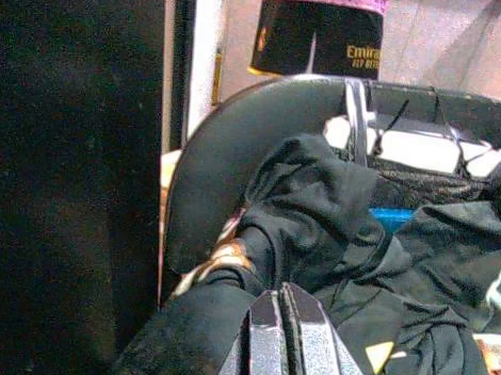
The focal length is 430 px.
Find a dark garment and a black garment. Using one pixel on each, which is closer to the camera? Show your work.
Dark garment: at (407, 290), depth ≈ 31.8 cm
Black garment: at (348, 34), depth ≈ 96.4 cm
Compare the depths: 31.8 < 96.4
Answer: dark garment
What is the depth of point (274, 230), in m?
0.273
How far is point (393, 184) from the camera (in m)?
0.321
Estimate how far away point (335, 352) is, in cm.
8.1
